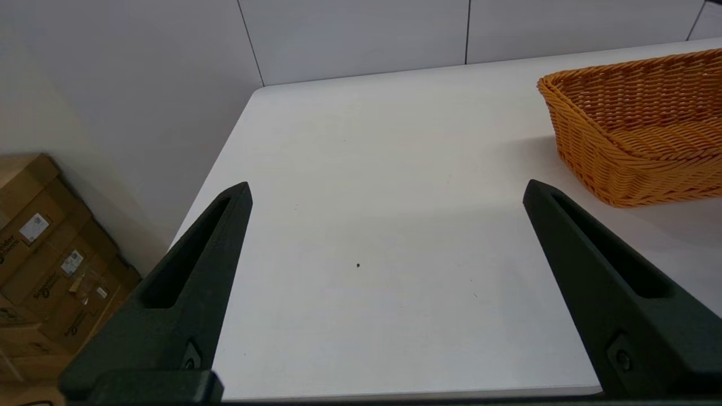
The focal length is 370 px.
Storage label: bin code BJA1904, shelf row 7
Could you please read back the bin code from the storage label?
Bin code BJA1904
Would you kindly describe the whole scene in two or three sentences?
A white table stands against pale grey panels, with an orange-brown wicker basket on its right side. Two dark gripper fingers reach in from the lower corners, and the table between them is clear apart from a tiny dark speck. Brown cardboard boxes are stacked at the left edge of the view.
distance camera the surface at (73, 109)
A rough figure will do. Use a full sentence.
The surface at (73, 109) lies at roughly 0.75 m from the camera.
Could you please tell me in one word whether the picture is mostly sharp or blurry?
Sharp
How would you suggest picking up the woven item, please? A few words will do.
Grip its rim gently.
Distance from the surface at (614, 91) to the worktop located at (366, 170)? A rough figure will do. Use a full sentence.
In the real scene, the worktop located at (366, 170) and the surface at (614, 91) are separated by 0.33 m, point to point.
The worktop located at (366, 170) and the surface at (149, 343): which of them is farther from the lens? Use a full sentence.
Of the worktop located at (366, 170) and the surface at (149, 343), the one sitting further away is the worktop located at (366, 170).
